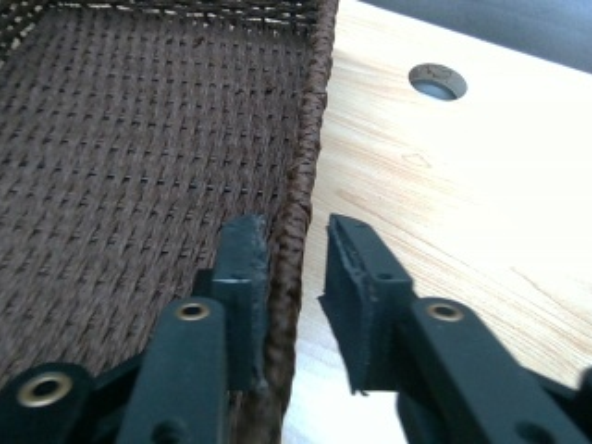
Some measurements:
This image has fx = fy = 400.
Operator: Distance between the surface at (x=258, y=89) and the surface at (x=32, y=113) please
(in millimeters) Just the number.
Robot: 162
Operator: Quick sanity check: the surface at (x=454, y=198) more than 390 mm out from the camera? True or false?
Robot: false
Operator: Which has the lower depth value, the surface at (x=424, y=176) or the surface at (x=528, y=293)?
Robot: surface at (x=528, y=293)
Operator: What's the depth of the surface at (x=45, y=89) in this frame (millimeters)? Just the number.
Robot: 281
Operator: i need the depth for the surface at (x=258, y=89)
(in millimeters) Just the number.
Robot: 295
Operator: I'd like the distance from the camera to the surface at (x=32, y=113). (in millimeters) Just the number.
Robot: 266
